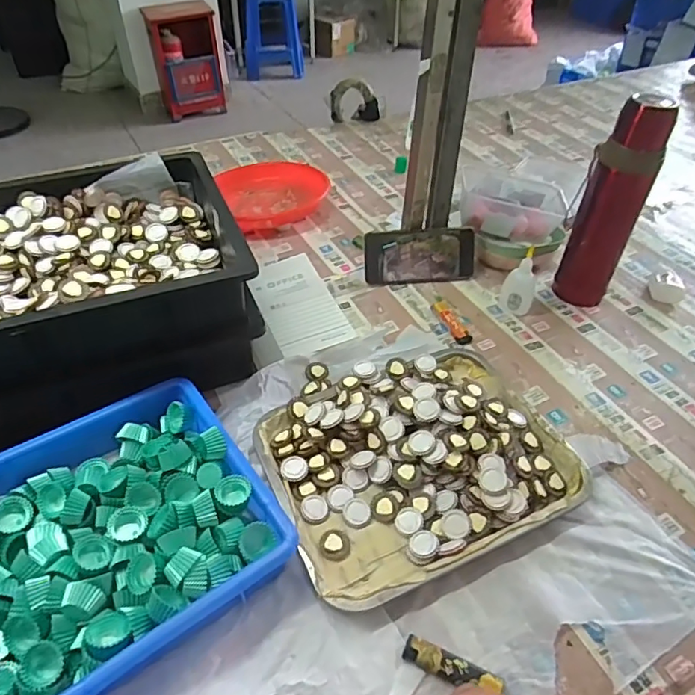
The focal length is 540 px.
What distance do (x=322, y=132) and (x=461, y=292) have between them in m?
0.63

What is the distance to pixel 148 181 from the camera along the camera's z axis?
0.72 m

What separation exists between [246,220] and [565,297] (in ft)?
1.70

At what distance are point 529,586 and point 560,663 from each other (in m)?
0.06

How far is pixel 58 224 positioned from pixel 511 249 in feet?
2.08

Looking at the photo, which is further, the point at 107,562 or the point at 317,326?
the point at 317,326

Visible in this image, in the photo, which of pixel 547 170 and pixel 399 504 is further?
pixel 547 170

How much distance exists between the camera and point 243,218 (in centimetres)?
89.8

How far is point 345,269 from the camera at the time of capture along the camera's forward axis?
0.83 metres

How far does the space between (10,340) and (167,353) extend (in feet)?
0.51

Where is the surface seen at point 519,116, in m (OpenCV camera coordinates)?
(0.423, -0.570, 1.323)

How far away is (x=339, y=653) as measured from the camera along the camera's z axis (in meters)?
0.44

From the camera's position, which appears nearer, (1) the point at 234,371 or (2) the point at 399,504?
(2) the point at 399,504

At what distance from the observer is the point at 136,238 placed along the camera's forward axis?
2.287 ft

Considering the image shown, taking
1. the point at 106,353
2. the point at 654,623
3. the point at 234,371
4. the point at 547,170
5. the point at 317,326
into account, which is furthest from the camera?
the point at 547,170

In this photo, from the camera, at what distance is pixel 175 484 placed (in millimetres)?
521

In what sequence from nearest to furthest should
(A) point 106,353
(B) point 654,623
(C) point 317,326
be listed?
1. (B) point 654,623
2. (A) point 106,353
3. (C) point 317,326

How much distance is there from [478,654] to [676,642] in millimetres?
165

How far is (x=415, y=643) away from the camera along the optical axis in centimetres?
44.1

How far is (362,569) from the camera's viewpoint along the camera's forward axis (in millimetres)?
494

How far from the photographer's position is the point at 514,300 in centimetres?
75.2

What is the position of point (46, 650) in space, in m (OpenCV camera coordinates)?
(-0.235, 0.237, 0.419)

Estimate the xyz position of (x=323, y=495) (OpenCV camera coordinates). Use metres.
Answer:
(-0.024, 0.150, 0.545)
